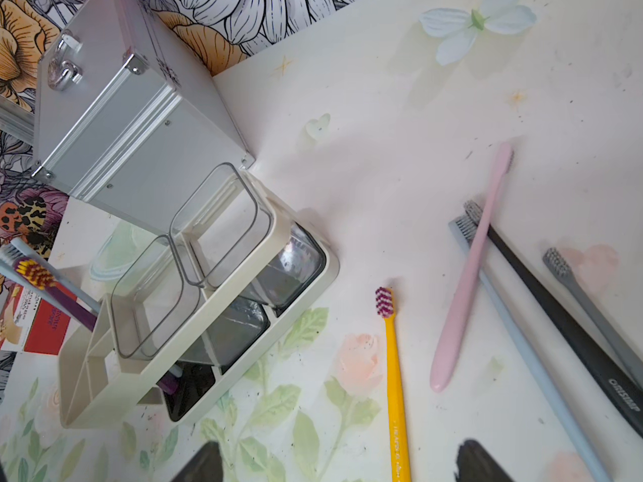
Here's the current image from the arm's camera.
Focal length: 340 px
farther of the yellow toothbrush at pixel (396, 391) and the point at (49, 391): the point at (49, 391)
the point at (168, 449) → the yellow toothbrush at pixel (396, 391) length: 260 millimetres
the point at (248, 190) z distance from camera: 262 millimetres
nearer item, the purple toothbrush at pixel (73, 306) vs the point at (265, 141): the purple toothbrush at pixel (73, 306)
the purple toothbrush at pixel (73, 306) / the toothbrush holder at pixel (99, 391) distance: 67 millimetres
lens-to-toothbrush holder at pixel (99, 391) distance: 270 millimetres
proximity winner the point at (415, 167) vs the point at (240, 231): the point at (240, 231)
